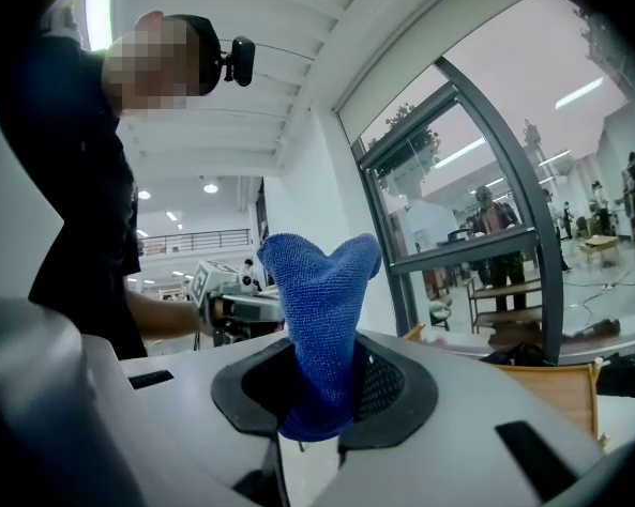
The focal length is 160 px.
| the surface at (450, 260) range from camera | 707 millimeters. |
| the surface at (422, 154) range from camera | 780 millimeters. |
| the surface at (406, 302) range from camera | 1075 millimeters. |
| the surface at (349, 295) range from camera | 76 millimeters. |
